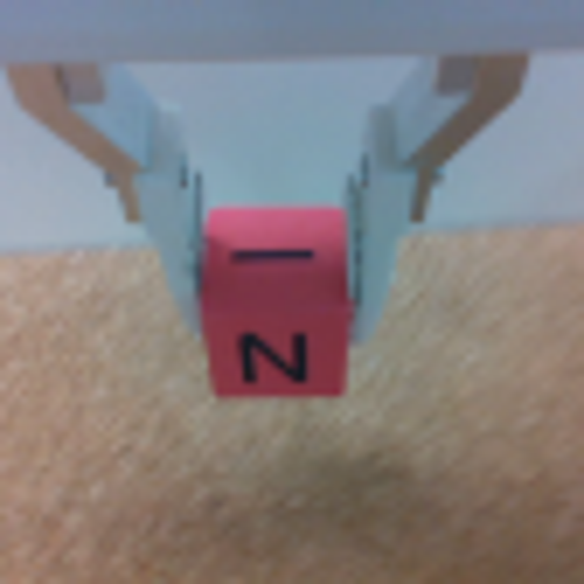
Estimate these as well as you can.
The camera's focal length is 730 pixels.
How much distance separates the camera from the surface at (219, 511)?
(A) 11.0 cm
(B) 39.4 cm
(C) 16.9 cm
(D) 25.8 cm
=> D
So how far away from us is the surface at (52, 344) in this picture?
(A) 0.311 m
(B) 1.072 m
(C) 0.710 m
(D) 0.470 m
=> A
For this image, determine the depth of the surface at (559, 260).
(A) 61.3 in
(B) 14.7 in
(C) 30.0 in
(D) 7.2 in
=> B
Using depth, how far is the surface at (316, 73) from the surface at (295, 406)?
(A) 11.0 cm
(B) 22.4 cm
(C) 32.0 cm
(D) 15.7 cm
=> D
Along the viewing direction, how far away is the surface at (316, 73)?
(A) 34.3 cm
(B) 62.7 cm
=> A
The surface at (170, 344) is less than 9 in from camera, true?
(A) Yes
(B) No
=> B
